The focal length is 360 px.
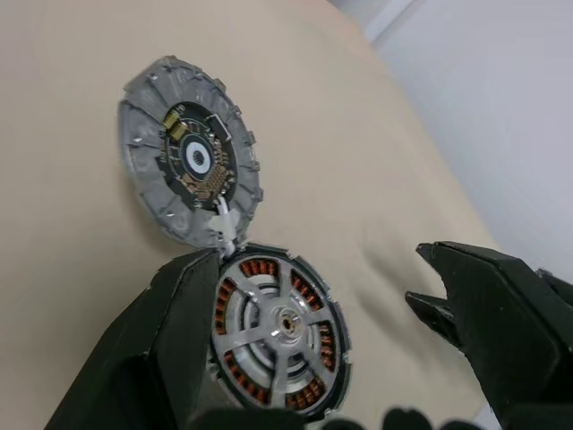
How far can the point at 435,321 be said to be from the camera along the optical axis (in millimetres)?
245

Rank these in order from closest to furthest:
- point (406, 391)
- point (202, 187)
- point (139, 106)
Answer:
1. point (139, 106)
2. point (202, 187)
3. point (406, 391)

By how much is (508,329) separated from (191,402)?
0.068 meters

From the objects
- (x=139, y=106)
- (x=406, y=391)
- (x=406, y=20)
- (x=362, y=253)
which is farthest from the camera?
(x=406, y=20)

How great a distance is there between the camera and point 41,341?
122 mm

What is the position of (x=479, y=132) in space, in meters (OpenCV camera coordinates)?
(0.457, -0.207, 0.824)

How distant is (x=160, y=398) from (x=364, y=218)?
11.32 inches

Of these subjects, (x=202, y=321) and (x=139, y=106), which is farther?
(x=139, y=106)

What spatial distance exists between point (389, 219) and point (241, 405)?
0.910 ft

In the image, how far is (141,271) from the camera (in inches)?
6.30

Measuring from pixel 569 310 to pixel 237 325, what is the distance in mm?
119

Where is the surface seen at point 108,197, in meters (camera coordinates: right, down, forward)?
(-0.085, -0.010, 0.168)

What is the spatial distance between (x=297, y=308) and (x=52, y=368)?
107 millimetres

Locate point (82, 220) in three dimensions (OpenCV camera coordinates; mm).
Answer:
(-89, 1, 153)

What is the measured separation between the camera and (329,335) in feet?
0.623

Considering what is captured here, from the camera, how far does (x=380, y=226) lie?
0.346 m

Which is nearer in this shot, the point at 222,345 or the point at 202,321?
the point at 202,321

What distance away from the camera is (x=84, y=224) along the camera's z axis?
153mm

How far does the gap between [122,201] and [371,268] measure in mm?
203

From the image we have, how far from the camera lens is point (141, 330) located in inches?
2.51

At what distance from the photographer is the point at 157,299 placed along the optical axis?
71 mm

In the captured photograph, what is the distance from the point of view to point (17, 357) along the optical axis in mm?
116

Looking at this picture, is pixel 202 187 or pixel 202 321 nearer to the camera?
pixel 202 321
